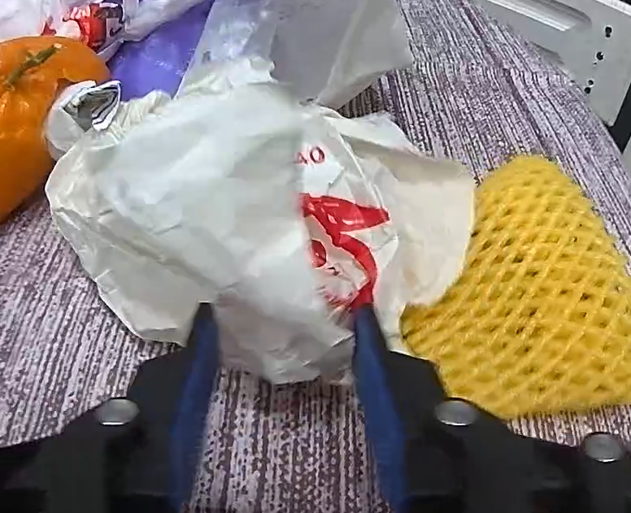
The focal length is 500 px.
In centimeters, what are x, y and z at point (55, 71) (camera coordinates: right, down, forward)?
(-10.3, -7.1, 17.0)

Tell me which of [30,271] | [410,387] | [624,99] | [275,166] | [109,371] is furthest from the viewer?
[624,99]

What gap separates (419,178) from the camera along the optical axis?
0.154m

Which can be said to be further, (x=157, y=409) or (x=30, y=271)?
(x=30, y=271)

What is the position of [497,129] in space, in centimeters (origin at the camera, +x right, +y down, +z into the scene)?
(9.5, -6.3, 24.1)

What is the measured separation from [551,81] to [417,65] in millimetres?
92

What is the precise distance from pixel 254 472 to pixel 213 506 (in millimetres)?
15

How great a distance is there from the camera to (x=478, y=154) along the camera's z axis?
0.741 ft

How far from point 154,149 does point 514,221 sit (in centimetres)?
11.9

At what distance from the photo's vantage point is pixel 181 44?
0.210 metres

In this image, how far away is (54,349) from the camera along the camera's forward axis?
0.480ft

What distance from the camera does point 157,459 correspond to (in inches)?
2.84

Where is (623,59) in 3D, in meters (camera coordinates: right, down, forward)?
(0.353, -0.209, 0.457)

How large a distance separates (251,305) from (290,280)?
1.1cm

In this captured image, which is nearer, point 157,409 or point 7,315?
point 157,409

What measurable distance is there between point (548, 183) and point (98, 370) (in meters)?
0.168

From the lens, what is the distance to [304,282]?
0.111 meters

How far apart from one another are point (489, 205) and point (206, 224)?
105 millimetres

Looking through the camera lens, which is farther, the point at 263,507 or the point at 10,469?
the point at 263,507

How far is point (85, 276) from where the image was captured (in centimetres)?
16.6

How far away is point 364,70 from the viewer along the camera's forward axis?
0.616 feet

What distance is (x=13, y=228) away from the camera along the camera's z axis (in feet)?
0.584

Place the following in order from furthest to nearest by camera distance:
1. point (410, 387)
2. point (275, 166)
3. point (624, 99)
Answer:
point (624, 99) > point (275, 166) > point (410, 387)
